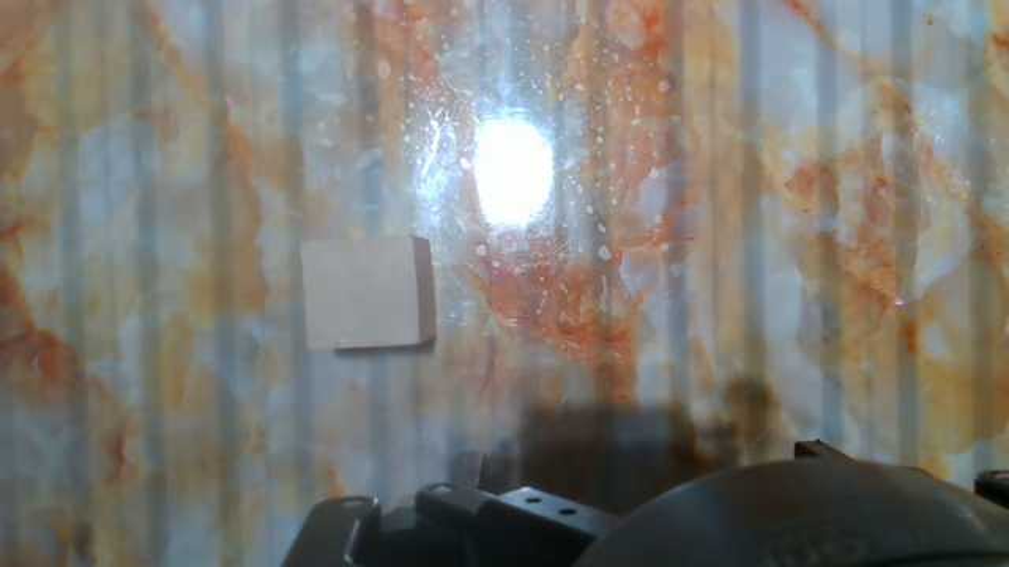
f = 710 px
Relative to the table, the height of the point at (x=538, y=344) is 0 mm.
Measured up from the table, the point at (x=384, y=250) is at 62 mm.
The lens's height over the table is 428 mm.
